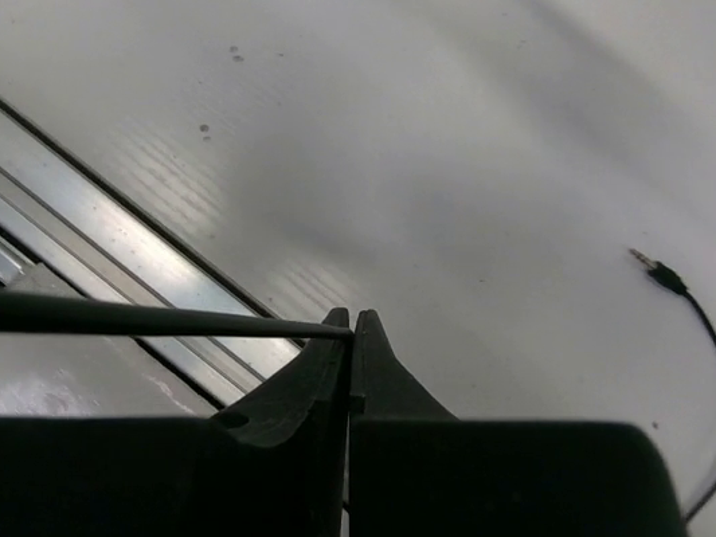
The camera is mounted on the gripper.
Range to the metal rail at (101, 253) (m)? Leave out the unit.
0.226
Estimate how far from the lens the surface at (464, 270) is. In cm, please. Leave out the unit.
23.7
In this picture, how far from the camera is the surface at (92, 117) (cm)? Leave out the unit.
23.8
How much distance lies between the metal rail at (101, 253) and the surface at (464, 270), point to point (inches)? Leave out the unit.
6.2
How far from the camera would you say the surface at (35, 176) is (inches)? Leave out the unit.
9.1
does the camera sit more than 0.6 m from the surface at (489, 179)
No.
